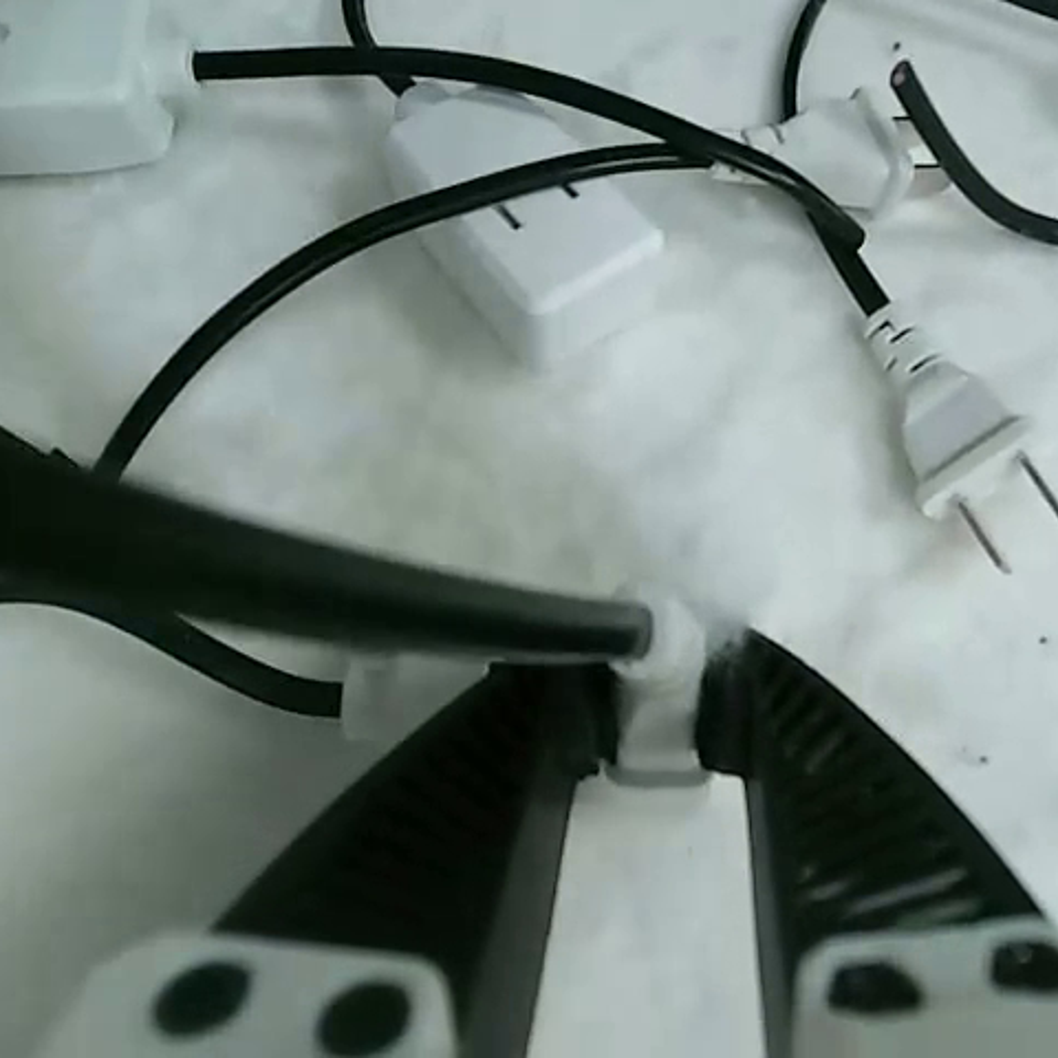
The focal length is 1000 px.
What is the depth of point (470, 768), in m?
0.105
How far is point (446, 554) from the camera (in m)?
0.153
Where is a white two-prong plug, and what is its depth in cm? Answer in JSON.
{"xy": [962, 439], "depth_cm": 15.5}
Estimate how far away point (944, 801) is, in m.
0.101
